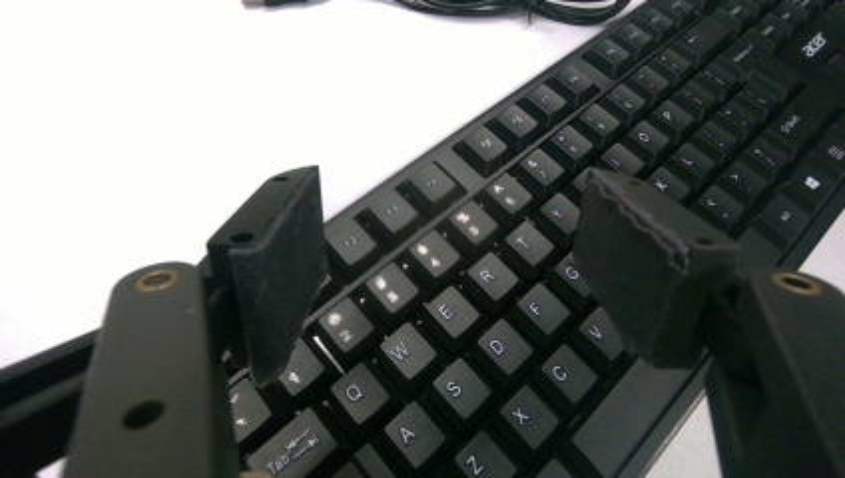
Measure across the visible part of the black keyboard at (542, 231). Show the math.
Physical size ≈ 12.8 cm
Edges: (469, 125), (675, 425)
Size in pixels = √((675 − 469)² + (425 − 125)²) = 364 px
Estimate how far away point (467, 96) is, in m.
0.212
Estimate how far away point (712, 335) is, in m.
0.074
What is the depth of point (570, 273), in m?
0.148
